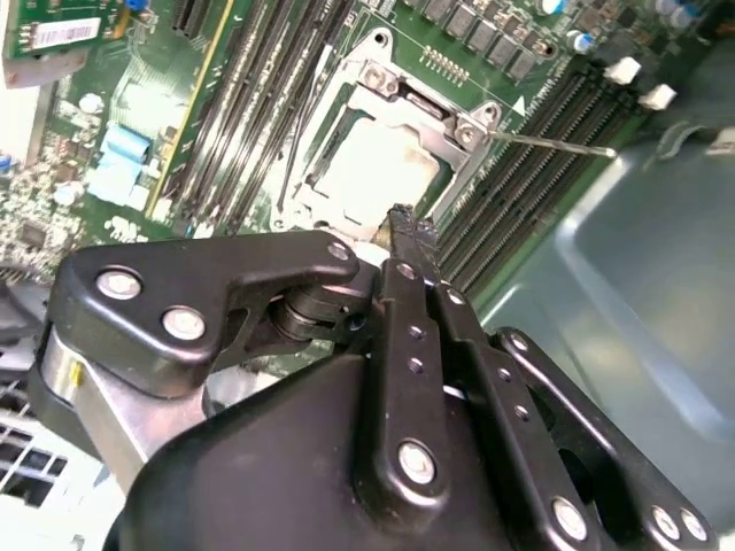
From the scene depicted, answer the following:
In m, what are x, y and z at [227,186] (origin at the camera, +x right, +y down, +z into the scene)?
(-0.063, -0.040, 0.208)

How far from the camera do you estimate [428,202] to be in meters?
0.22

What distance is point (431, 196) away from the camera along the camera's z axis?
21.4 centimetres

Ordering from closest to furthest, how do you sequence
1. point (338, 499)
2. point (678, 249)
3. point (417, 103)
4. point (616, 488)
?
point (338, 499)
point (616, 488)
point (678, 249)
point (417, 103)

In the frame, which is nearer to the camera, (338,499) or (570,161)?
(338,499)

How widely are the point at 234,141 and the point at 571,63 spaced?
0.14m

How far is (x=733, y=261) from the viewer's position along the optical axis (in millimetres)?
145

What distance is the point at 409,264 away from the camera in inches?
4.96

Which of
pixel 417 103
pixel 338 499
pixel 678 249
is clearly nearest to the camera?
pixel 338 499

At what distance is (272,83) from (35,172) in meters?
0.12

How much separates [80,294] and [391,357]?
0.05m

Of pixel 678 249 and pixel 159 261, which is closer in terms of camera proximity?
pixel 159 261

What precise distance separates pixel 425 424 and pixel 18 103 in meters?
0.21

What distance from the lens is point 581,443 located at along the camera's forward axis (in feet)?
0.32

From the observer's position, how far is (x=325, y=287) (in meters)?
0.11

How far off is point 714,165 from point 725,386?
0.08 m

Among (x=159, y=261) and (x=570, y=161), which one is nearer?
(x=159, y=261)

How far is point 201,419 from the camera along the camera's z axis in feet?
0.23

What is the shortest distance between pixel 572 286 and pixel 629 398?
0.199ft

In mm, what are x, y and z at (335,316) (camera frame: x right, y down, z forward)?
(-7, 11, 112)

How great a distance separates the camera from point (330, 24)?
0.18m

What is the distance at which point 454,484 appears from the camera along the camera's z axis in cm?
7.1

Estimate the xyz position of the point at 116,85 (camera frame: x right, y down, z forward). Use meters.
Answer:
(-0.103, -0.078, 0.187)
